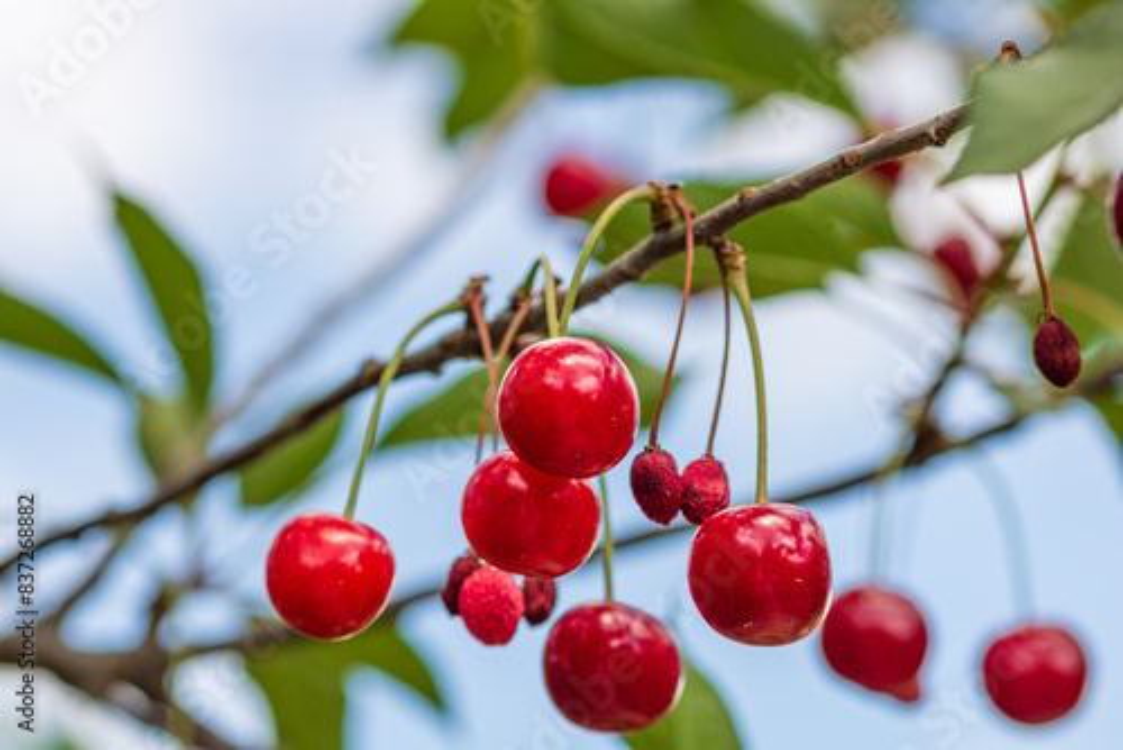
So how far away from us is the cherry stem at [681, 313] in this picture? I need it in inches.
9.6 inches
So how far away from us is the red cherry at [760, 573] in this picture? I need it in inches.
9.1 inches
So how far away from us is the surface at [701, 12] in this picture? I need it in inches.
13.5 inches
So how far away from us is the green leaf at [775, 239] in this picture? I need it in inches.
13.1 inches
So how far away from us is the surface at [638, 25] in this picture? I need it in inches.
13.3 inches
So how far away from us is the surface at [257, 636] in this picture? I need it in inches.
14.4 inches
